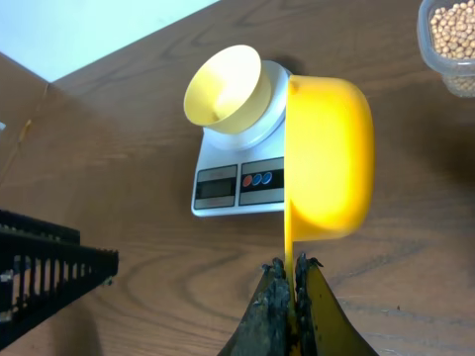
The horizontal offset in the image from the tool tip to the scoop near column 329, row 134 is 1.4 centimeters to the right.
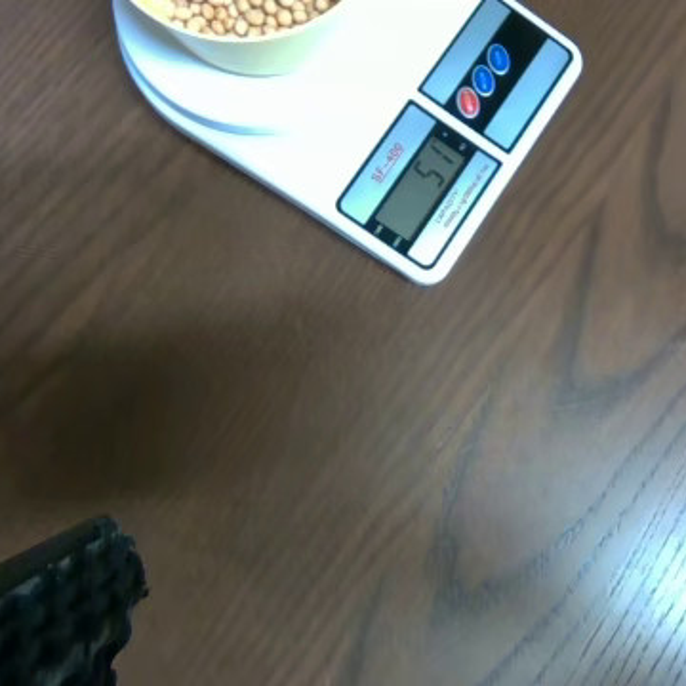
The horizontal offset in the image from the tool tip to the display near column 433, row 170 is 0.1 centimeters to the right.
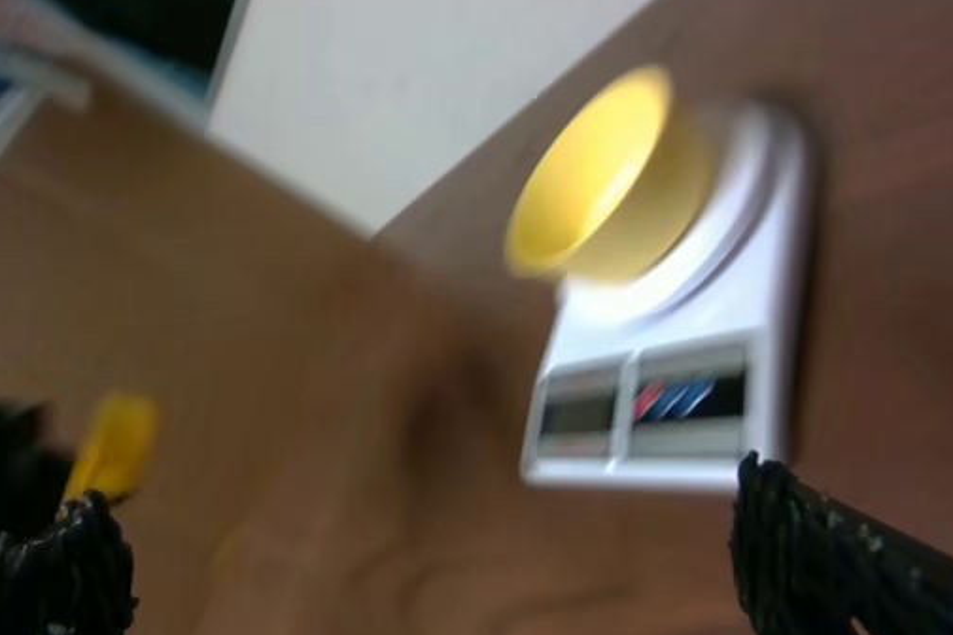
The horizontal offset in the image from the tool tip to the scale near column 662, row 392 is 11.7 centimeters to the right.
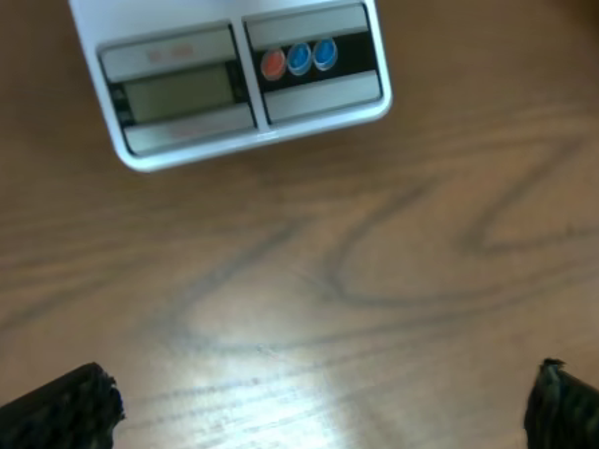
The horizontal offset in the image from the tool tip to the white scale near column 228, row 75 is 5.0 centimeters to the left.
